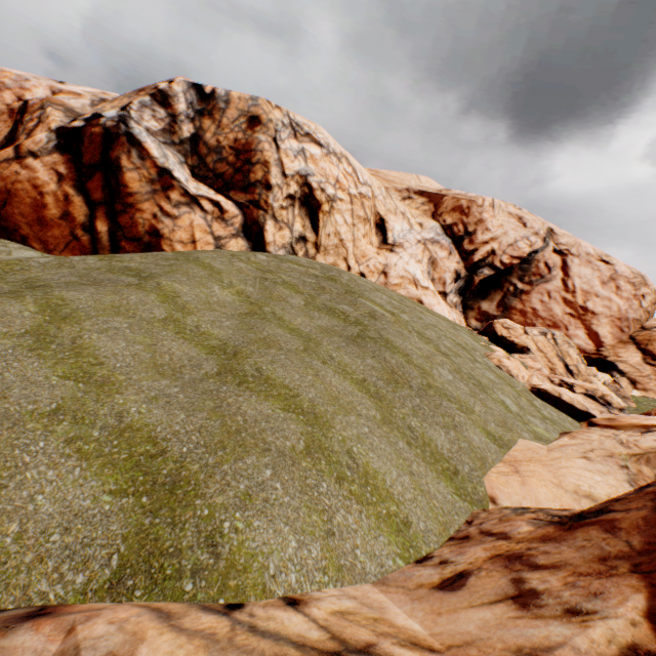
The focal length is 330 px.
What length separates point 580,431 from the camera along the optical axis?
486 inches

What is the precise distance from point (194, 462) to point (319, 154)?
24415 millimetres

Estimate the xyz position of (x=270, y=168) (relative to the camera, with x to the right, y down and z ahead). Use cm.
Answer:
(-385, -1060, 2181)

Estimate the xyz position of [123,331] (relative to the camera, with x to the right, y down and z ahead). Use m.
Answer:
(-5.28, 0.09, 8.47)

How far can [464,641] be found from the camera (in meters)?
2.68

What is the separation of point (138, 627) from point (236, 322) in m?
9.03

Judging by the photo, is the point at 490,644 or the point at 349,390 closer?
the point at 490,644

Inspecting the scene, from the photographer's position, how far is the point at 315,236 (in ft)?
79.5

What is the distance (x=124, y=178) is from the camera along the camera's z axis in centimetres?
1922

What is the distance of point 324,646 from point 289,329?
9.37 meters

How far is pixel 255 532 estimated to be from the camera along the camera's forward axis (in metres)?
4.15

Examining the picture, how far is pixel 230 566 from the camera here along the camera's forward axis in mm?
3717

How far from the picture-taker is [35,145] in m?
19.6

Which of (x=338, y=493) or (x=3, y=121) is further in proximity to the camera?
(x=3, y=121)

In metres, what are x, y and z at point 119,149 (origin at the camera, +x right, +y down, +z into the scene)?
(-12.10, -10.38, 19.03)

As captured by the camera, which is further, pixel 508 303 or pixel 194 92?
pixel 508 303

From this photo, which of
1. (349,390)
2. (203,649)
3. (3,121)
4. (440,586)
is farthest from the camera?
(3,121)

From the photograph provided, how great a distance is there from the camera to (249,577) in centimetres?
364

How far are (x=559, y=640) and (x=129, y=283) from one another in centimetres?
1339

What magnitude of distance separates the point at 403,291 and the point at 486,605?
2698 cm

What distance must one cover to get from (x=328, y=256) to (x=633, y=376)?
3143cm

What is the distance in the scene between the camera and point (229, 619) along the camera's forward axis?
2.95 m

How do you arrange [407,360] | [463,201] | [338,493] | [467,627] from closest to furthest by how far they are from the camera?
[467,627] → [338,493] → [407,360] → [463,201]
